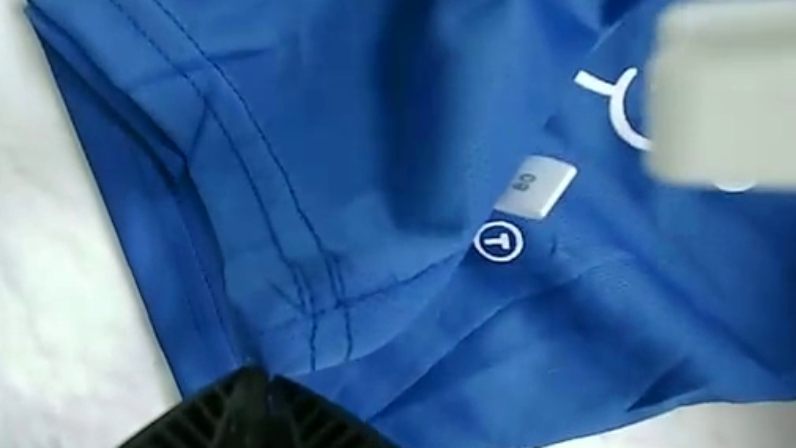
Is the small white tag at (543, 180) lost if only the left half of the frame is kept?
yes
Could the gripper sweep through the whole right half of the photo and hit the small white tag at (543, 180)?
yes
